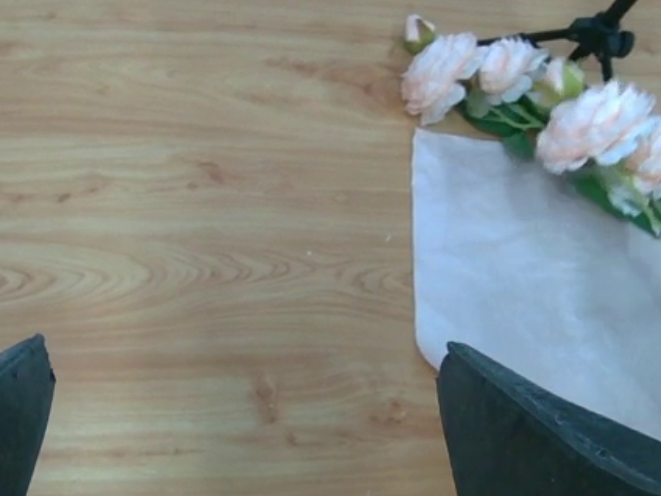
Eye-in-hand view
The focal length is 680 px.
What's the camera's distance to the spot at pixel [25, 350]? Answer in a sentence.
The photo places the spot at pixel [25, 350] at a depth of 126 mm.
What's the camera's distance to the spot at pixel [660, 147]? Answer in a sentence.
The photo places the spot at pixel [660, 147] at a depth of 486 mm.
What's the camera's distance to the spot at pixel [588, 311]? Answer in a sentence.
The photo places the spot at pixel [588, 311] at a depth of 537 mm.
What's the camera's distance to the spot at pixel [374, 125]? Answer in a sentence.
The photo places the spot at pixel [374, 125] at a depth of 572 mm.
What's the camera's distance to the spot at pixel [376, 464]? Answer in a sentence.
The photo places the spot at pixel [376, 464] at a depth of 453 mm.
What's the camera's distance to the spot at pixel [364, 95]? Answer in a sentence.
The photo places the spot at pixel [364, 95] at a depth of 582 mm.
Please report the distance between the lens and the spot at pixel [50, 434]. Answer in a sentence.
From the lens, the spot at pixel [50, 434] is about 411 mm away.
